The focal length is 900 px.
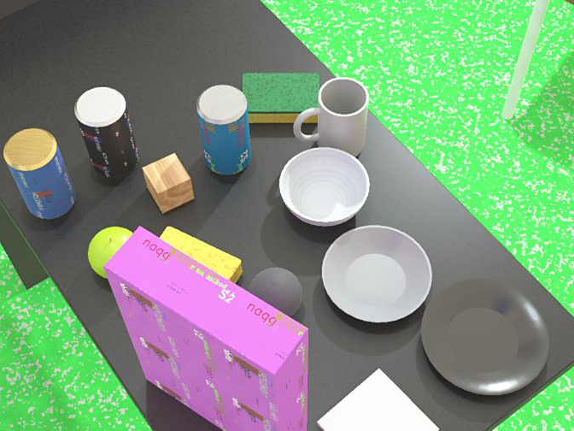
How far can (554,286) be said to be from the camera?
6.492ft

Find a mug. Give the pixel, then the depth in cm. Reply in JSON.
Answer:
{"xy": [337, 126], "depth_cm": 120.1}

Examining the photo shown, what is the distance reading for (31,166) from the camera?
3.671ft

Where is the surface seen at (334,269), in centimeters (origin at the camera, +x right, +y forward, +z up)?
(6.1, 115.7, -7.0)

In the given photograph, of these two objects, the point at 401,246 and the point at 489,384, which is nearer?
the point at 489,384

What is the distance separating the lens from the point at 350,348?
1.114 meters

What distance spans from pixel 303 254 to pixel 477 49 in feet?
4.446

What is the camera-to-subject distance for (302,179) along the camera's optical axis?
123.5 cm

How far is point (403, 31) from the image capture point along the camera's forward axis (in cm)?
239.2

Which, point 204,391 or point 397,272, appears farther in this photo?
point 397,272

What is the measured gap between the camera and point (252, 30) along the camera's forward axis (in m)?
1.402

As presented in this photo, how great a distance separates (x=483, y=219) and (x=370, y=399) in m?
1.088

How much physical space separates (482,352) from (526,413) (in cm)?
79.8

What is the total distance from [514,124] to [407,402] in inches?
51.55

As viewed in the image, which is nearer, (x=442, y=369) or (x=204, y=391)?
(x=204, y=391)

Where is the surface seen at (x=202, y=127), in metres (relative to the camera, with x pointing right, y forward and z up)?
(-0.110, 1.181, 0.115)

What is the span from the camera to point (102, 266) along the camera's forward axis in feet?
3.700

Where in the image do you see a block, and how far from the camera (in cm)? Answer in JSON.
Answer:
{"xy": [168, 182], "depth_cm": 119.2}

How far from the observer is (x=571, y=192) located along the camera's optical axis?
83.10 inches

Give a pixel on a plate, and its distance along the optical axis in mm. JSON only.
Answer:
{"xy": [485, 336], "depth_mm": 1116}

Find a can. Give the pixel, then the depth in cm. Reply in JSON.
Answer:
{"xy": [224, 129], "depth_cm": 116.4}
